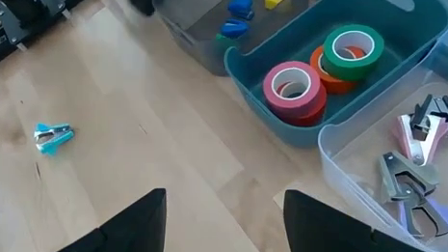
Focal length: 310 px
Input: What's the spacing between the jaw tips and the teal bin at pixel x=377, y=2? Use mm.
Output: 374 millimeters
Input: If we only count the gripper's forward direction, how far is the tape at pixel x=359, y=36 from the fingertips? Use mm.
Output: 281 millimeters
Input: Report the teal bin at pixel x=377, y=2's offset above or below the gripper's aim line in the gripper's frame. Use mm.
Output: up by 89 millimeters
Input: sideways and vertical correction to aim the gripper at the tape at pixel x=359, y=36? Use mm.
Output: right by 172 millimeters, then up by 52 millimeters
